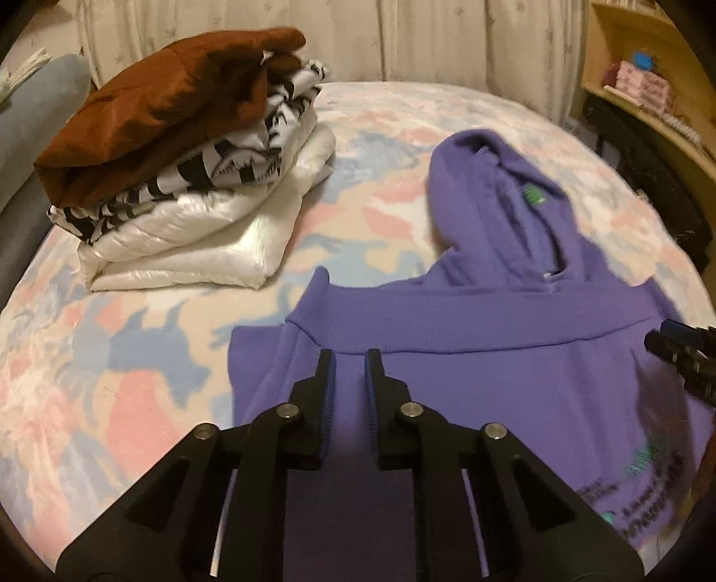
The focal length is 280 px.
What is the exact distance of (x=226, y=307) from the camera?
223 millimetres

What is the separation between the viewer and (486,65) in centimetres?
89.6

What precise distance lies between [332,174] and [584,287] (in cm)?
33.4

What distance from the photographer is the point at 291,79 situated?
0.21 meters

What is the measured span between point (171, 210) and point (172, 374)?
0.435 ft

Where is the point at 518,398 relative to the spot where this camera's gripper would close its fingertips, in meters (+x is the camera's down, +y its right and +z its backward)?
(0.033, 0.100, -0.004)

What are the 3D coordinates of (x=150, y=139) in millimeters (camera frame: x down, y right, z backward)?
(-111, -153, -146)

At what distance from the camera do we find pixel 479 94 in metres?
0.82

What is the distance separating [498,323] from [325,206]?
8.93 inches

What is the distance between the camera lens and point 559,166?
44.8 cm

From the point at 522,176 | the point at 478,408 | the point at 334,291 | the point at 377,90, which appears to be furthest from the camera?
the point at 377,90

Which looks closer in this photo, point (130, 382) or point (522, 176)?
point (130, 382)

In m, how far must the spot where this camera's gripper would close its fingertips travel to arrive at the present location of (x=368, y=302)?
0.06

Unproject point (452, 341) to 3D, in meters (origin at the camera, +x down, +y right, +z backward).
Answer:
(0.035, 0.062, -0.163)

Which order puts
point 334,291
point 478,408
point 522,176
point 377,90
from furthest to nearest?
point 377,90, point 522,176, point 334,291, point 478,408

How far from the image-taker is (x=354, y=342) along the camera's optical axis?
0.16 m

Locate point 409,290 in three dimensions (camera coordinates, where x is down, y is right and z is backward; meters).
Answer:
(0.003, 0.040, -0.193)

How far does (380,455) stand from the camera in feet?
0.21

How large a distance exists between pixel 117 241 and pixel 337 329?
236mm

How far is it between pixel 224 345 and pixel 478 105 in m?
0.95

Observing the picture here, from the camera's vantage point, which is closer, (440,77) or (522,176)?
(522,176)

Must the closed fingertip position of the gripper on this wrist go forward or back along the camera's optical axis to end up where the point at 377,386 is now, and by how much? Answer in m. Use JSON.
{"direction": "back", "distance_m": 0.038}

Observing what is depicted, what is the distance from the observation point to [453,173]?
311 millimetres

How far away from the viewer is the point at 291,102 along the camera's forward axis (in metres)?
0.21

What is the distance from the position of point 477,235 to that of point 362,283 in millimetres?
113

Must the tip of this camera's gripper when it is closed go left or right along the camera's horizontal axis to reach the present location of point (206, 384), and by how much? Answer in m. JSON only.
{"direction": "left", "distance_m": 0.108}
